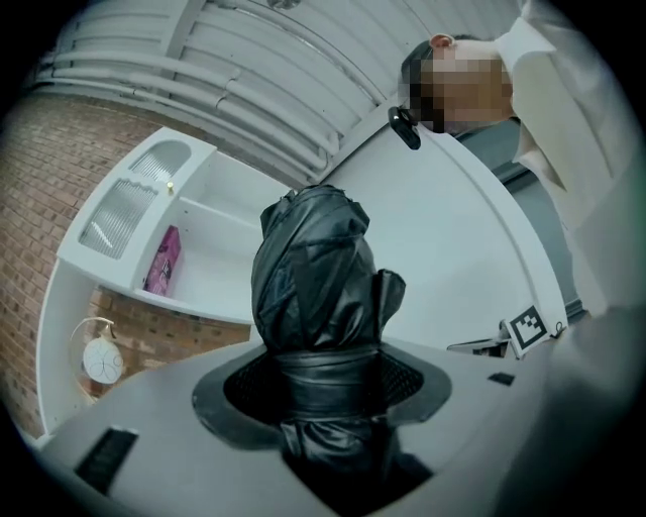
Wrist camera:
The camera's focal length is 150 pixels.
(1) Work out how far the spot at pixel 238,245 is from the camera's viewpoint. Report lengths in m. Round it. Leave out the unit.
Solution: 0.65
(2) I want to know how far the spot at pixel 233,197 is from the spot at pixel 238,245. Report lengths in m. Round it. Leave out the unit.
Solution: 0.35
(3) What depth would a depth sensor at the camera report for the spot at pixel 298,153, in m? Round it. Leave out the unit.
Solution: 1.14
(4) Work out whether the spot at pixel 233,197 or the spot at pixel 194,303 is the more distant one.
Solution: spot at pixel 233,197
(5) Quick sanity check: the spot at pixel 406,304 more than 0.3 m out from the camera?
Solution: yes
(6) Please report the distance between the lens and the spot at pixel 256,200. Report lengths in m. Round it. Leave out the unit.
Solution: 0.82
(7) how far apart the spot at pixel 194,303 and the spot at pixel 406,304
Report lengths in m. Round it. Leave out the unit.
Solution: 0.91
